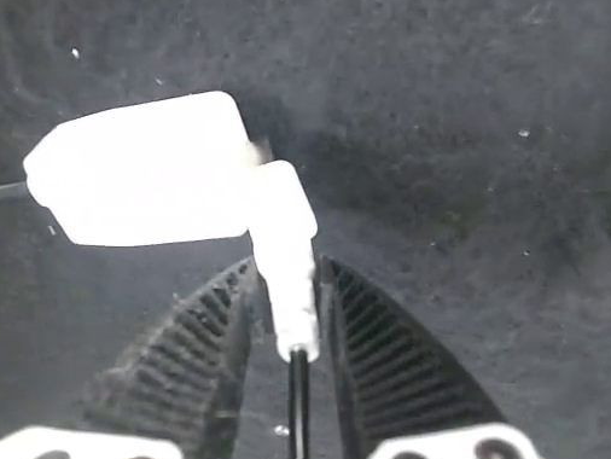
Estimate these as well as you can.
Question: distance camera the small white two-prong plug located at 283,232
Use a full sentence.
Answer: The small white two-prong plug located at 283,232 sits 0.121 m from the camera.

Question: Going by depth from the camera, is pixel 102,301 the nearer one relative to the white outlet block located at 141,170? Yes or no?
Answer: no

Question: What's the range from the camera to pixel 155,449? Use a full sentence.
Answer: Pixel 155,449 lies at roughly 0.078 m from the camera.

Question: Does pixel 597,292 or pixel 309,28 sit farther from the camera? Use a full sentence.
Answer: Between pixel 309,28 and pixel 597,292, the one that lies farther from the camera is pixel 597,292.

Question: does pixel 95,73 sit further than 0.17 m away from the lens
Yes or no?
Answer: no

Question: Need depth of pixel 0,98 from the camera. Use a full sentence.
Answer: The z-distance from the camera to pixel 0,98 is 0.132 m.

